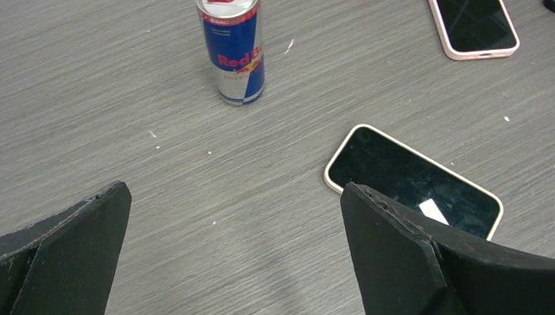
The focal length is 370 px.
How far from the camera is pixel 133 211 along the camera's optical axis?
1.150 feet

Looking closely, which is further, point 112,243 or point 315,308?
point 315,308

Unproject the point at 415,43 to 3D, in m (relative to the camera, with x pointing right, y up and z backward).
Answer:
(0.158, 0.131, -0.428)

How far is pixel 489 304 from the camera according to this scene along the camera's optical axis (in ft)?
0.221

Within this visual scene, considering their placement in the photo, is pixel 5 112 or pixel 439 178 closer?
pixel 439 178

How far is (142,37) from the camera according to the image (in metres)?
0.434

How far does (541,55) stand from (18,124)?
0.590 metres

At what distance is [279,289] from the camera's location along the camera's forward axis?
326 mm

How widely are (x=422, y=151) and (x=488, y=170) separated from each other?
0.206 ft

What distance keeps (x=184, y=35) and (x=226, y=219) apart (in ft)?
0.767

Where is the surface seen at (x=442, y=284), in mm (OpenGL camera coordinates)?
(35, -27, -81)

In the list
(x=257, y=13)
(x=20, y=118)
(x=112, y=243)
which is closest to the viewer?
(x=112, y=243)

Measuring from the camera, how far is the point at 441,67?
416 mm

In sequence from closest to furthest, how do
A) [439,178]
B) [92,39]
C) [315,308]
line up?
1. [315,308]
2. [439,178]
3. [92,39]

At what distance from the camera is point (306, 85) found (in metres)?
0.407

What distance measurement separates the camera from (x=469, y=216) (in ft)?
1.120

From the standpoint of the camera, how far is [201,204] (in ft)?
1.162

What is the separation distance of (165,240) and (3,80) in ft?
0.952

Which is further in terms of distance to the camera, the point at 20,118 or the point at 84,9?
the point at 84,9

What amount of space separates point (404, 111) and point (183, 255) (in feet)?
0.878

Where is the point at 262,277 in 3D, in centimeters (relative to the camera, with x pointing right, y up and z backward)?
(-1.4, -10.6, -32.9)

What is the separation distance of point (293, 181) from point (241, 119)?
0.287 feet

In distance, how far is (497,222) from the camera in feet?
1.116
